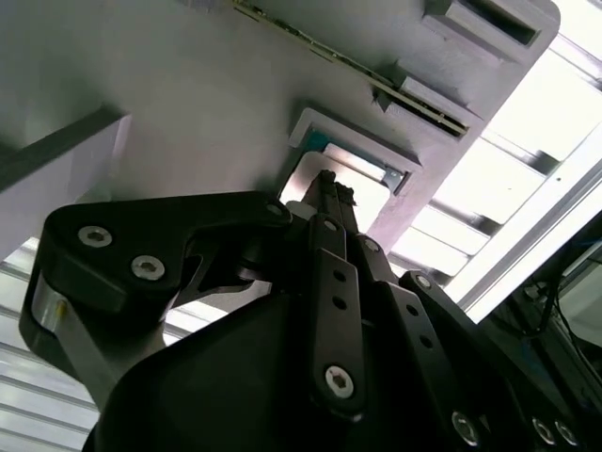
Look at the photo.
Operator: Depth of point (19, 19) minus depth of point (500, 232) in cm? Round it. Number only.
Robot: -5
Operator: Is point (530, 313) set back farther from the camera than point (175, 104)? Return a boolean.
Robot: true
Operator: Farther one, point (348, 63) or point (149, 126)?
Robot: point (149, 126)
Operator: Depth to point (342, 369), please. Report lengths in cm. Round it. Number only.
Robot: 7
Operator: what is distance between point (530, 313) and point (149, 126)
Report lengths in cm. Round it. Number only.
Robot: 117
